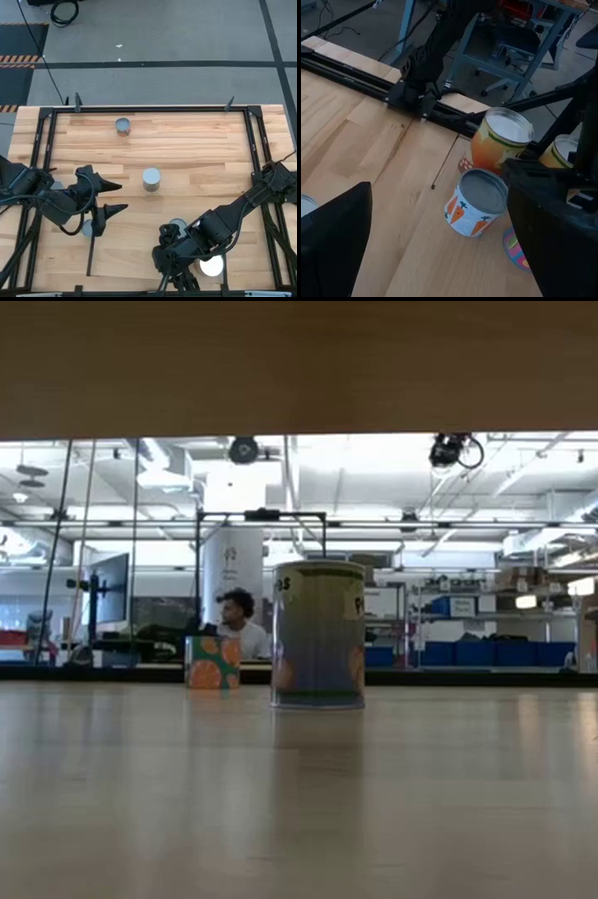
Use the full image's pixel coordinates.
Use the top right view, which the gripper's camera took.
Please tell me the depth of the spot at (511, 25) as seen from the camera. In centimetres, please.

Roughly 272.4 centimetres.

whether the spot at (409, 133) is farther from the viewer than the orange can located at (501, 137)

Yes.

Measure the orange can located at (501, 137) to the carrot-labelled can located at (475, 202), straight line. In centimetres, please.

Roughly 8.9 centimetres.

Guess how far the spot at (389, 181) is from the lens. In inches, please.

Roughly 21.2 inches.

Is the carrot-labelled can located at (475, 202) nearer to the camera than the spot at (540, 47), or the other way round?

The carrot-labelled can located at (475, 202).

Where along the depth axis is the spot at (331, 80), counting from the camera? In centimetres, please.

Roughly 70.7 centimetres.

